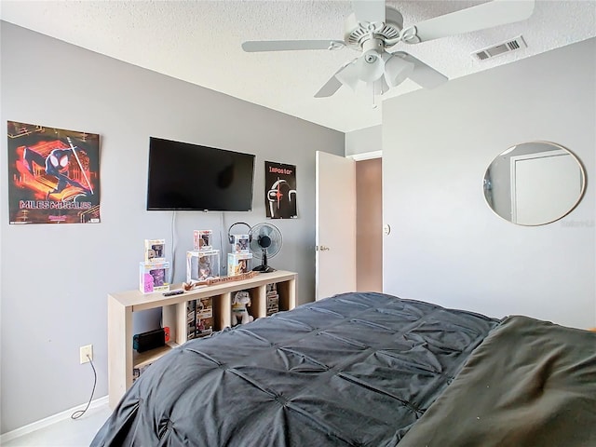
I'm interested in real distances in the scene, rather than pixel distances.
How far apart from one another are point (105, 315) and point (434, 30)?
8.57 feet

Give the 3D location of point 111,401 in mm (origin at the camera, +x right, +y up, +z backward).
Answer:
(-1257, -1200, -2121)

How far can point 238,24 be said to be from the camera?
188 cm

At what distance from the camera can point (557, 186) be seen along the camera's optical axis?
88.0 inches

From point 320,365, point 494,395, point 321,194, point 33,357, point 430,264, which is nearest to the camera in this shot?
point 494,395

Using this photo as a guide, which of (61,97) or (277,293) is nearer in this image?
(61,97)

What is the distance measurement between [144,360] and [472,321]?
1985 mm

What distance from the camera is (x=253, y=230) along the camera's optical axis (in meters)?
2.97

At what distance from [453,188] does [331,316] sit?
5.92 feet

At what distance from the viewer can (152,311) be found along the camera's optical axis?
2430 millimetres

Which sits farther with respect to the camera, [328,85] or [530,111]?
[530,111]

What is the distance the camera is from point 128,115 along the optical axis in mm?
2340

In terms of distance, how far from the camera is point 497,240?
251cm

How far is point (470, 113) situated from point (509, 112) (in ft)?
0.94

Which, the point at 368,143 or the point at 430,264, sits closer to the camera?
the point at 430,264

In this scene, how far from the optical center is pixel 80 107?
2.13 meters

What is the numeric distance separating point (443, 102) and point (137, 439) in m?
3.10

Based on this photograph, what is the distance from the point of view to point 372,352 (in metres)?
1.22

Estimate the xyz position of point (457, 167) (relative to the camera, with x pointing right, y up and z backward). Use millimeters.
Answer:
(1385, 489, -2732)

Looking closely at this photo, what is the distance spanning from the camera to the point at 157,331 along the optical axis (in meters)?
2.28

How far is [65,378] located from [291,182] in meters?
2.55

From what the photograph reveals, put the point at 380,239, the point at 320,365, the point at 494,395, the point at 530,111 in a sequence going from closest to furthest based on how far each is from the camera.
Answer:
1. the point at 494,395
2. the point at 320,365
3. the point at 530,111
4. the point at 380,239

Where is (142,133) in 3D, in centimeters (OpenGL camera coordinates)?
(-120, 69, -241)
